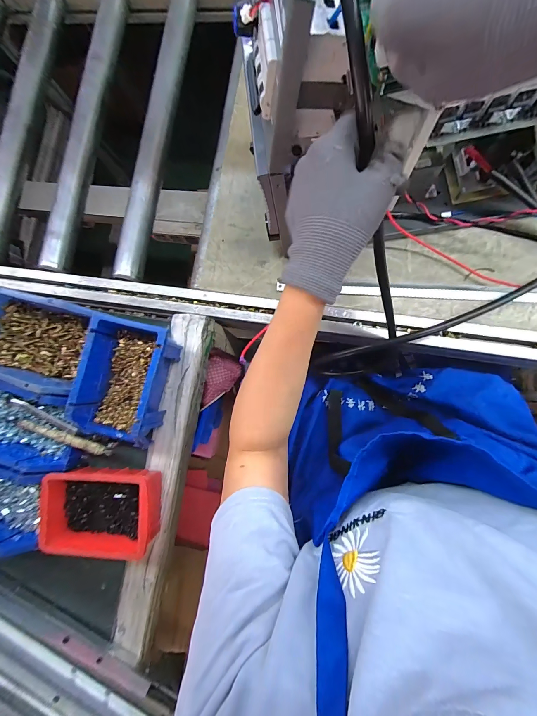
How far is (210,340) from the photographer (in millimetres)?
449

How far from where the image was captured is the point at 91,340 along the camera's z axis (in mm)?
374

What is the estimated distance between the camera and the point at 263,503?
0.832 ft

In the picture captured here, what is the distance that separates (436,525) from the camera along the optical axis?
0.19 metres

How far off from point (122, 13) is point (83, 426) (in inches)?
32.12

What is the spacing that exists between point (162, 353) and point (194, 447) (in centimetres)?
28.7

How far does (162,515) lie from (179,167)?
0.73m

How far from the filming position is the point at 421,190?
1.359ft

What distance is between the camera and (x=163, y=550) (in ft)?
1.33

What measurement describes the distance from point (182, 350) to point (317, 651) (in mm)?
361

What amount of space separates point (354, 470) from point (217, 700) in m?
0.17

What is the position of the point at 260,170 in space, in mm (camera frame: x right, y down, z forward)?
(-8, -181, 281)

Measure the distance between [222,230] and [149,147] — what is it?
8.58 inches

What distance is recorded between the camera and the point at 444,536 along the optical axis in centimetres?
18.2

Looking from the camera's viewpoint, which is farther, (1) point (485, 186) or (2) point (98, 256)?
(2) point (98, 256)

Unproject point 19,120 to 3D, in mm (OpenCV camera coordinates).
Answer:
(-513, -488, 599)

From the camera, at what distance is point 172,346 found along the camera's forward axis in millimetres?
420

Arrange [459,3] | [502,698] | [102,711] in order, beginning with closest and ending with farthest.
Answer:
[502,698] → [459,3] → [102,711]

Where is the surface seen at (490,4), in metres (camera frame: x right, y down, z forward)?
(0.098, -0.156, 0.128)

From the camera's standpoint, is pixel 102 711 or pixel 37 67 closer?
pixel 102 711

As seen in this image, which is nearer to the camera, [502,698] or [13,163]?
[502,698]

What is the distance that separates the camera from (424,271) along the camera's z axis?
0.43 metres

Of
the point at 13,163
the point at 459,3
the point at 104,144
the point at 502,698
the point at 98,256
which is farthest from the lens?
the point at 104,144
